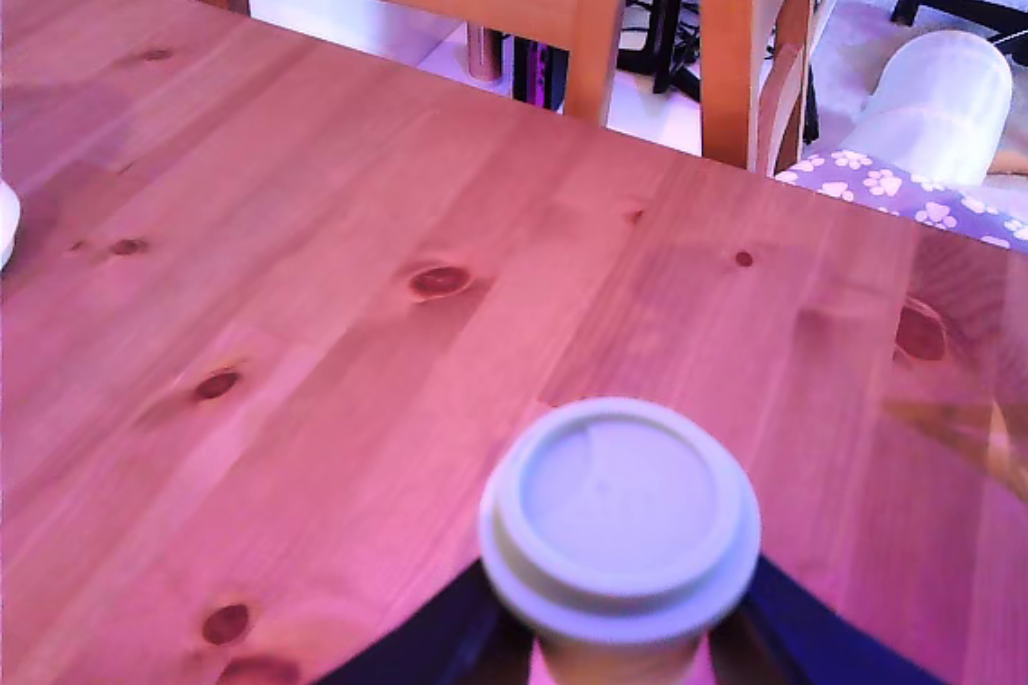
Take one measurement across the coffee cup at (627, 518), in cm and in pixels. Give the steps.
Actual span ≈ 3.2 cm
Edges: (539, 641), (695, 425)
Span in the image = √((695 − 539)² + (641 − 425)²) = 266 px
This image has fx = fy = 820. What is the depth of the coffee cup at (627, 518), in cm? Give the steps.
Distance = focal length × actual span ÷ span in the image = 820 × 3.2 ÷ 266 = 9.9 cm
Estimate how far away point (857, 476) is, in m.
0.336
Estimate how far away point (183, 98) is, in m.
0.467
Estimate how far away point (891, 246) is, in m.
0.433
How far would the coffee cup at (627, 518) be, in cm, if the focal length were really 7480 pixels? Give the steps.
Distance = focal length × actual span ÷ span in the image = 7480 × 3.2 ÷ 266 = 90.0 cm
